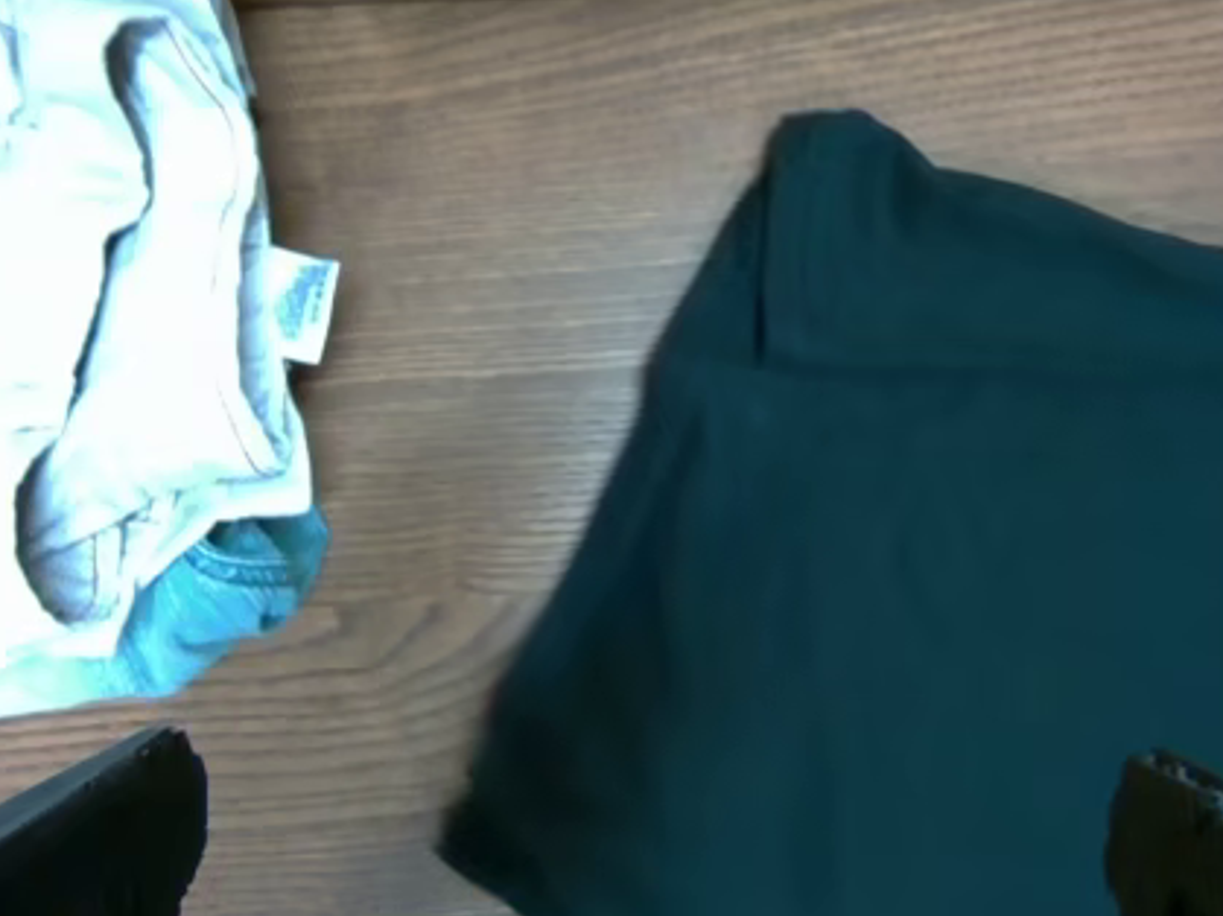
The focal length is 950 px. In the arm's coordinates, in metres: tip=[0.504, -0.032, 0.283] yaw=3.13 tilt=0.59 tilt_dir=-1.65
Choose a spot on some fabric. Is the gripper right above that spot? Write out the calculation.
Fabric: at (1090, 491)
Where the gripper would land: (624, 630)
Gap right in the picture ≈ 0.189 m
Gap up in the picture ≈ 0.057 m
Picture right, in the arm's axes = (cos(yaw), sin(yaw)) = (cos(3.13), sin(3.13)) = (-1.000, 0.012)
Picture up, in the arm's axes = (-sin(yaw), cos(yaw)) = (-0.012, -1.000)
Move = gap right · picture right + gap up · picture up = 0.189 · (-1.000, 0.012) + 0.057 · (-0.012, -1.000) = (-0.190, -0.055) m
Target = tip + move = (0.504, -0.032) + (-0.190, -0.055) = (0.314, -0.087) m
Length of the move = √((-0.190)² + (-0.055)²) = 0.198 m
Lined up (within 0.02 m)? 0.198 ≥ 0.02, so no
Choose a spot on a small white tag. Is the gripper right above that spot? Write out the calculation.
Small white tag: at (299, 275)
Where the gripper would land: (624, 630)
Gap right in the picture ≈ -0.115 m
Gap up in the picture ≈ 0.124 m
Picture right, in the arm's axes = (cos(yaw), sin(yaw)) = (cos(3.13), sin(3.13)) = (-1.000, 0.012)
Picture up, in the arm's axes = (-sin(yaw), cos(yaw)) = (-0.012, -1.000)
Move = gap right · picture right + gap up · picture up = -0.115 · (-1.000, 0.012) + 0.124 · (-0.012, -1.000) = (0.114, -0.125) m
Target = tip + move = (0.504, -0.032) + (0.114, -0.125) = (0.618, -0.157) m
Length of the move = √(0.114² + (-0.125)²) = 0.169 m
Lined up (within 0.02 m)? 0.169 ≥ 0.02, so no
